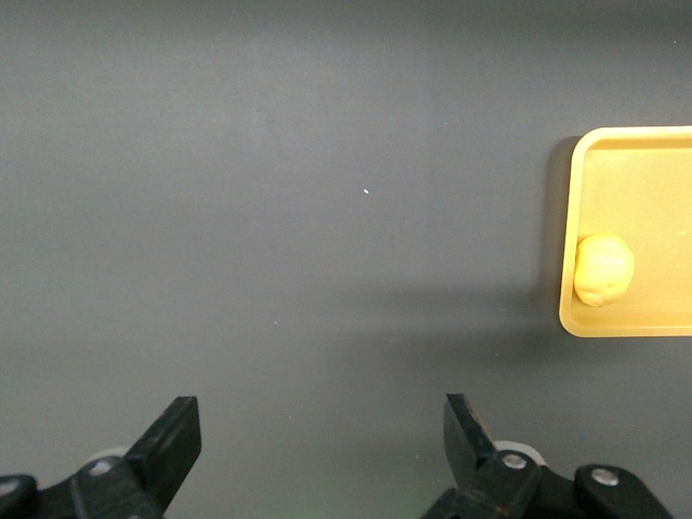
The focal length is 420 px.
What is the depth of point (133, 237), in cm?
55.4
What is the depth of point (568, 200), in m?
0.52
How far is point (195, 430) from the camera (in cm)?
14.6
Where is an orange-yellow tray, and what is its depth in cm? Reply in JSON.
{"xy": [630, 184], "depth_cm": 53.3}
